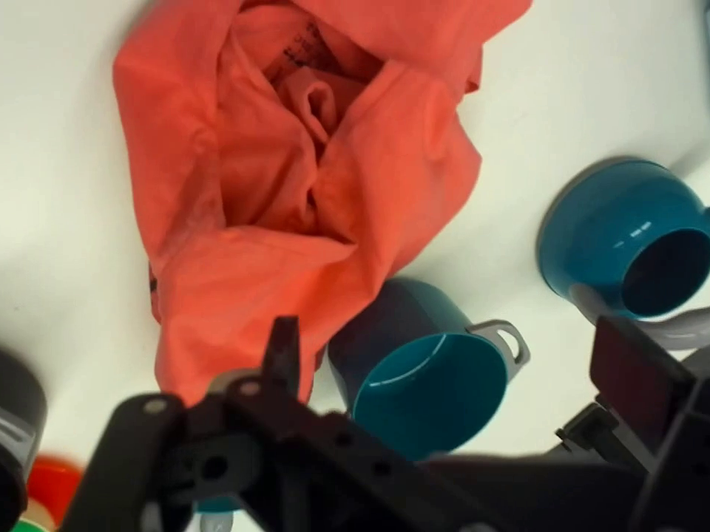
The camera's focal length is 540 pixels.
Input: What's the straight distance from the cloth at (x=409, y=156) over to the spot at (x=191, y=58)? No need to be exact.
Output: Roughly 12 centimetres in a straight line.
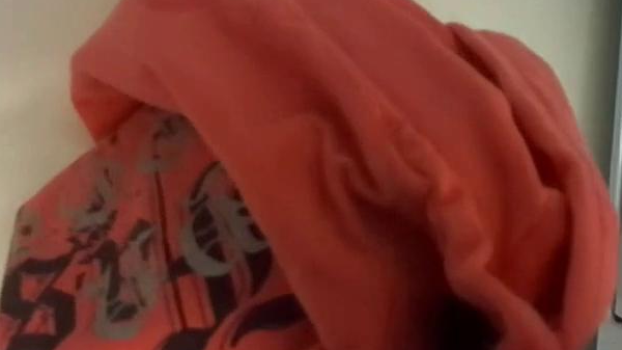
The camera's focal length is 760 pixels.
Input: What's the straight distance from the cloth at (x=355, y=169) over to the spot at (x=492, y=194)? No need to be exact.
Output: Roughly 3 centimetres in a straight line.
